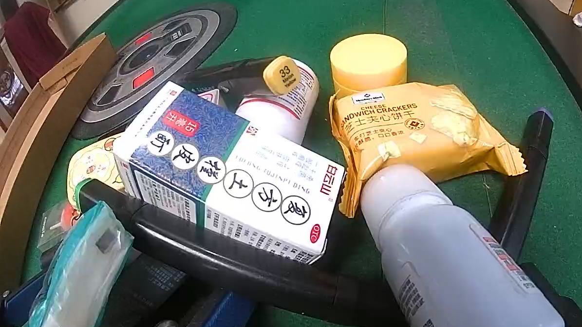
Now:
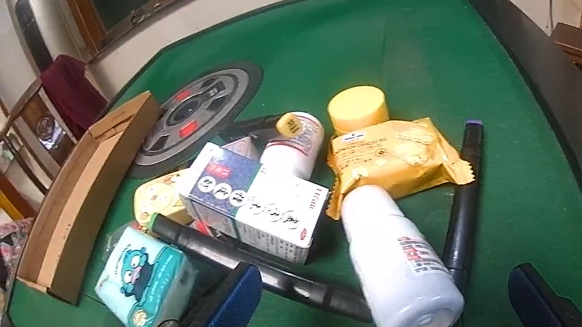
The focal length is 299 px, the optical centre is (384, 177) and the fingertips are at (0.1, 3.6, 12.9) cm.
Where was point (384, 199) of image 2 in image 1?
[431, 188]
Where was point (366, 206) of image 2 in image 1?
[412, 197]
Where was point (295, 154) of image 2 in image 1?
[283, 116]
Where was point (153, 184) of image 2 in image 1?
[92, 150]
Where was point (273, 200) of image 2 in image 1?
[267, 178]
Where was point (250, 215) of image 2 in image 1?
[229, 199]
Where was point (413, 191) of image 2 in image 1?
[445, 178]
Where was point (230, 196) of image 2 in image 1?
[197, 166]
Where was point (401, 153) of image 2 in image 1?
[443, 127]
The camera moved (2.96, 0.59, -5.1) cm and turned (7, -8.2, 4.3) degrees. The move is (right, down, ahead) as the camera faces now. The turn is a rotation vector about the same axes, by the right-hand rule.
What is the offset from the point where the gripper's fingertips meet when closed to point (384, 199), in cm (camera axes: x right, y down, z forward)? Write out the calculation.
Match in image 1: (431, 188)
Lens distortion: small
With the camera's turn undone = (431, 188) rotated by (-7, 8.2, -4.3) degrees = (479, 221)
Shift in x = 479 − 384 = 95 px
Pixels from centre = 479 − 384 = 95 px
Depth = (focal length × move right − pixels from centre × move ahead) ÷ shift = (299 × 2.96 − 95 × (-5.1)) ÷ 95 = (885.04 − (-484.5)) ÷ 95 = 1369.54 ÷ 95 = 14.4 cm
Right of the camera = (x − centre x) × depth ÷ focal length = (384 − 384) × 14.4 ÷ 299 = 0.0 cm
Down from the camera = (y − centre y) × depth ÷ focal length = (199 − 177) × 14.4 ÷ 299 = 1.1 cm
Offset = (right, down, depth) − fingertips = (0.0, 1.1, 14.4) − (0.1, 3.6, 12.9) = (-0.1, -2.5, 1.5) cm
Is that point where the fingertips would close? no
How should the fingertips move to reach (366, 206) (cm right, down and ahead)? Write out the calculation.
Match in image 1: (412, 197)
Lens distortion: small
With the camera's turn undone = (412, 197) rotated by (-7, 8.2, -4.3) degrees = (460, 231)
Shift in x = 460 − 366 = 94 px
Pixels from centre = 460 − 384 = 76 px
Depth = (focal length × move right − pixels from centre × move ahead) ÷ shift = (299 × 2.96 − 76 × (-5.1)) ÷ 94 = (885.04 − (-387.6)) ÷ 94 = 1272.64 ÷ 94 = 13.5 cm
Right of the camera = (x − centre x) × depth ÷ focal length = (366 − 384) × 13.5 ÷ 299 = -0.8 cm
Down from the camera = (y − centre y) × depth ÷ focal length = (206 − 177) × 13.5 ÷ 299 = 1.3 cm
Offset = (right, down, depth) − fingertips = (-0.8, 1.3, 13.5) − (0.1, 3.6, 12.9) = (-0.9, -2.3, 0.6) cm
Is that point where the fingertips would close? no
